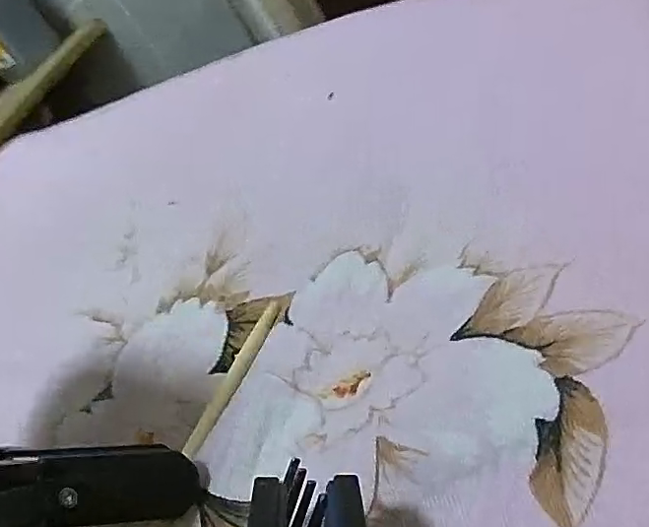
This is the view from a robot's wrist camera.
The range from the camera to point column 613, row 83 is 17.9 centimeters.
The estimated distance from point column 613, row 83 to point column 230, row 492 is 17.2 centimeters.
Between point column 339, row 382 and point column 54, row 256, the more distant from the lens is point column 54, row 256.
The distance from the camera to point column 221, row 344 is 18.7 centimeters.
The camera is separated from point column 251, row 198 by 23.4 centimeters.
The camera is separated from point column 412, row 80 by 23.2 centimeters.
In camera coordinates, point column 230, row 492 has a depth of 14.6 centimeters.
